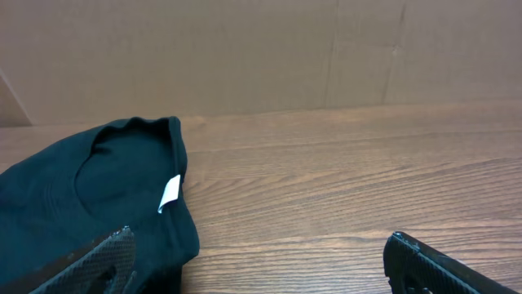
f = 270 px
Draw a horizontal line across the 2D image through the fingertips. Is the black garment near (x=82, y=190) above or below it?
above
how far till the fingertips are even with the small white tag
0.134 m
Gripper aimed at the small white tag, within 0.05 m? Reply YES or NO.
NO
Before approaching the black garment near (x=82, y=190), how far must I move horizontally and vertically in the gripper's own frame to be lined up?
left by 0.163 m / down by 0.069 m
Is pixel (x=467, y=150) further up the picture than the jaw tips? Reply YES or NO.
YES
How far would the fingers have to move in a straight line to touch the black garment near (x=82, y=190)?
0.218 m
